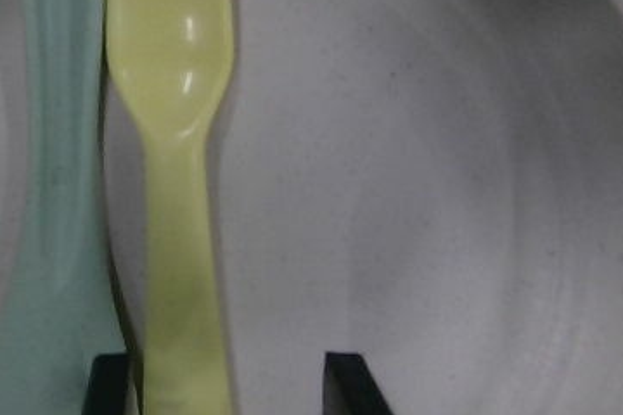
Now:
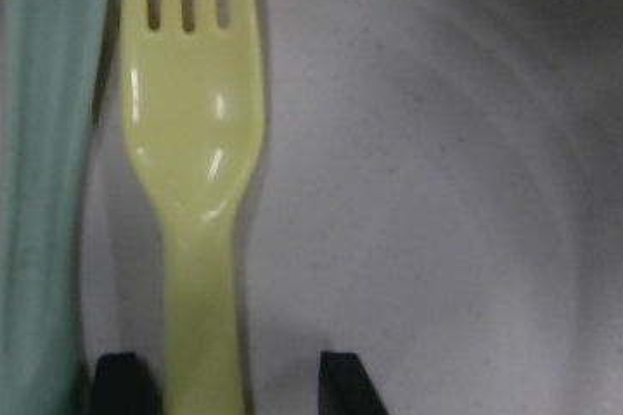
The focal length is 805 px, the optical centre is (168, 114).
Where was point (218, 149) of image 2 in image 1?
[192, 74]
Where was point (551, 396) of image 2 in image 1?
[491, 296]
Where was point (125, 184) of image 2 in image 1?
[112, 108]
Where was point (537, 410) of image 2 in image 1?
[479, 309]
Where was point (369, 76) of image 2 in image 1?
[327, 10]
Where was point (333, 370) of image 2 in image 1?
on the gripper
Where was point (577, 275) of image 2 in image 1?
[512, 187]
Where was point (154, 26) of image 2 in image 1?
out of view
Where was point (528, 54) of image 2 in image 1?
out of view
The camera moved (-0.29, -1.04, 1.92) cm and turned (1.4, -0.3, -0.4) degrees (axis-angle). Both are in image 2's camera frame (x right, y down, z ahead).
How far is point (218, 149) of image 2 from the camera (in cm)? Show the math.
In image 1: (192, 74)
Lens distortion: small
Without the rotation = (192, 74) rotated by (-1.4, 0.3, 0.4) degrees = (196, 94)
Disparity in y = 94 - 149 = -55 px
Pixels from centre = 94 - 114 = -20 px
Depth = (focal length · move down - pixels from centre · move ahead) / disparity = (805 · (-1.04) - (-20) · 1.92) / (-55) = (-837.2 - (-38.4)) / (-55) = -798.8 / (-55) = 14.5 cm
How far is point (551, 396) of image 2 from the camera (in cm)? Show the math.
In image 1: (491, 296)
Lens distortion: small
Without the rotation = (491, 296) rotated by (-1.4, 0.3, 0.4) degrees = (496, 319)
Disparity in y = 319 - 396 = -77 px
Pixels from centre = 319 - 114 = 205 px
Depth = (focal length · move down - pixels from centre · move ahead) / disparity = (805 · (-1.04) - 205 · 1.92) / (-77) = (-837.2 - 393.6) / (-77) = -1230.8 / (-77) = 16.0 cm
